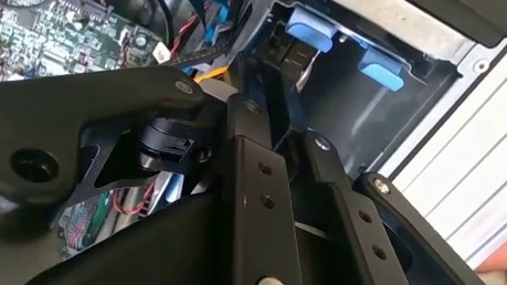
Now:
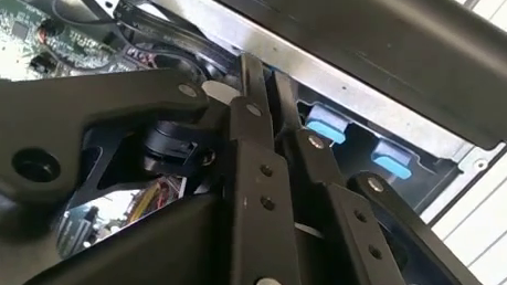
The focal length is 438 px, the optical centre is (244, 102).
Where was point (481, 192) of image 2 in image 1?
[449, 128]
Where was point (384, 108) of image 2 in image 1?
[378, 0]
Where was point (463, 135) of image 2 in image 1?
[464, 31]
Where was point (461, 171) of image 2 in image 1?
[460, 75]
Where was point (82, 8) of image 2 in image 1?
out of view
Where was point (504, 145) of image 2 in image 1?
out of view
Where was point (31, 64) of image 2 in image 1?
out of view
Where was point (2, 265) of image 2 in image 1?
on the gripper
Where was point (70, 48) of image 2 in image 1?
out of view
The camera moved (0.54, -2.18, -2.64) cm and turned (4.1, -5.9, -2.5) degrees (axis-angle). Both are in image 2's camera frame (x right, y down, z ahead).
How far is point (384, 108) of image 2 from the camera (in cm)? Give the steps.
In image 1: (378, 0)
Lens distortion: small
Without the rotation = (378, 0) rotated by (-4.1, 5.9, 2.5) degrees = (431, 36)
Shift in y = 36 - 108 = -72 px
Pixels from centre = 36 - 102 = -66 px
Depth = (focal length * move down - pixels from centre * move ahead) / shift = (438 * (-2.18) - (-66) * (-2.64)) / (-72) = (-954.84 - 174.24) / (-72) = -1129.08 / (-72) = 15.7 cm
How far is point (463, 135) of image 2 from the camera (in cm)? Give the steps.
In image 1: (464, 31)
Lens distortion: small
Without the rotation = (464, 31) rotated by (-4.1, 5.9, 2.5) degrees = (524, 71)
Shift in y = 71 - 135 = -64 px
Pixels from centre = 71 - 102 = -31 px
Depth = (focal length * move down - pixels from centre * move ahead) / shift = (438 * (-2.18) - (-31) * (-2.64)) / (-64) = (-954.84 - 81.84) / (-64) = -1036.68 / (-64) = 16.2 cm
